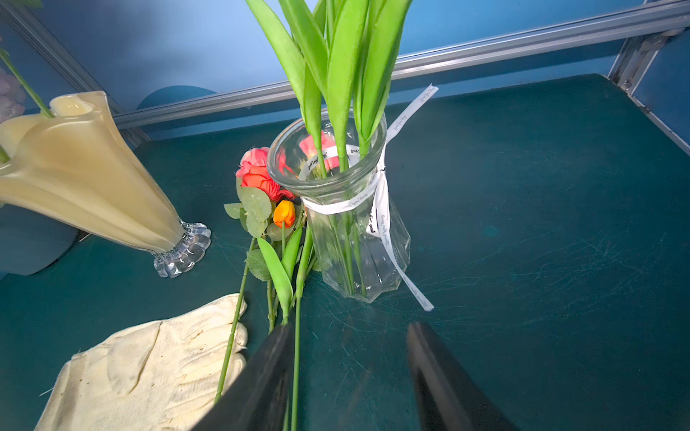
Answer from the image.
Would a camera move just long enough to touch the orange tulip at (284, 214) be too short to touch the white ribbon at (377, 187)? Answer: No.
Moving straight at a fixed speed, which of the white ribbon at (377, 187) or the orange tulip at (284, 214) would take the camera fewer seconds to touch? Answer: The white ribbon.
